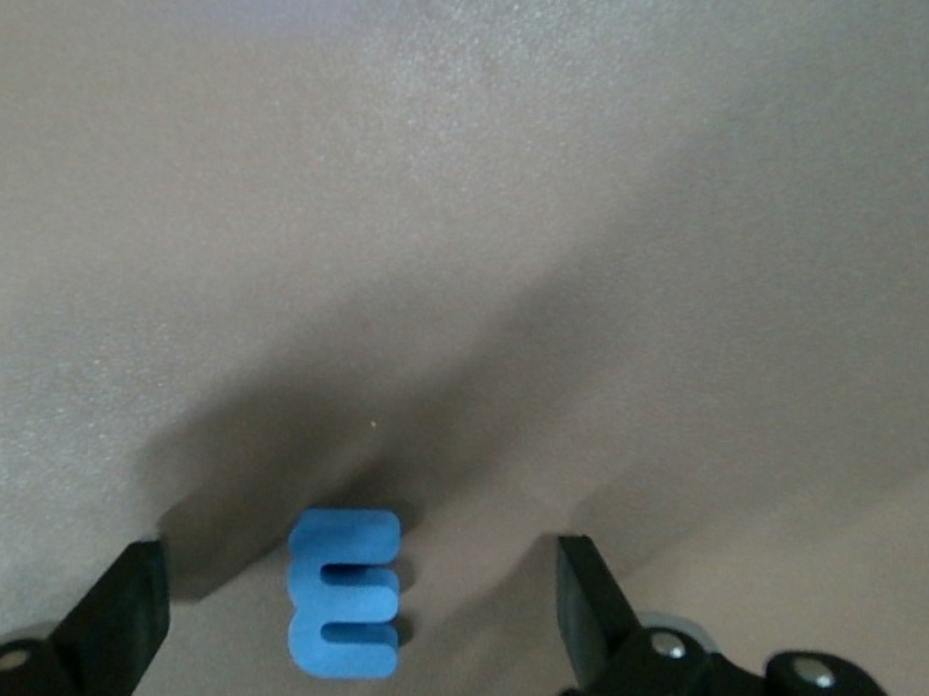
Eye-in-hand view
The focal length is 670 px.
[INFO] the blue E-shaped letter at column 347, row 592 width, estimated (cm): 2.4
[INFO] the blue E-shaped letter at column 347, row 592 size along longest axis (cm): 3.8
